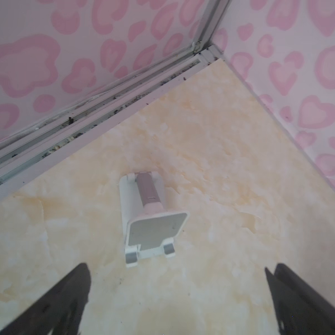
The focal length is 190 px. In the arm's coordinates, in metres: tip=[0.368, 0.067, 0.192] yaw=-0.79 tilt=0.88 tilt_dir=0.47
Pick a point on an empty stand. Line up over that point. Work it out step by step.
Empty stand: at (151, 223)
Where the gripper would land: (132, 255)
Error right in the picture ≈ 0.006 m
Error up in the picture ≈ 0.032 m
Picture right, in the arm's axes = (cos(yaw), sin(yaw)) = (cos(-0.79), sin(-0.79)) = (0.704, -0.710)
Picture up, in the arm's axes = (-sin(yaw), cos(yaw)) = (0.710, 0.704)
Move = error right × picture right + error up × picture up = 0.006 × (0.704, -0.710) + 0.032 × (0.710, 0.704) = (0.027, 0.018) m
Goal = tip + move = (0.368, 0.067) + (0.027, 0.018) = (0.395, 0.085) m
Distance to move = √(0.027² + 0.018²) = 0.032 m
Lined up to begin with (within 0.02 m)? 0.032 ≥ 0.02, so no
